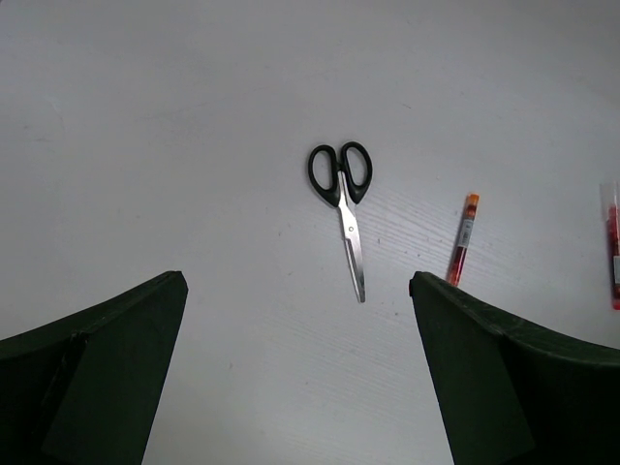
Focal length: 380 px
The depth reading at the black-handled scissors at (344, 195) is 370 millimetres.
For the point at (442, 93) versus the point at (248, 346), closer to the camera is the point at (248, 346).
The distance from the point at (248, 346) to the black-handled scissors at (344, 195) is 168 millimetres.
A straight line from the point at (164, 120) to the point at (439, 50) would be 298 millimetres long.
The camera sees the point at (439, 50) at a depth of 410 millimetres.
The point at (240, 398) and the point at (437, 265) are 226 millimetres apart.
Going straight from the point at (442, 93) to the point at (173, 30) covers 282 millimetres.
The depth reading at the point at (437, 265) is 379 millimetres.
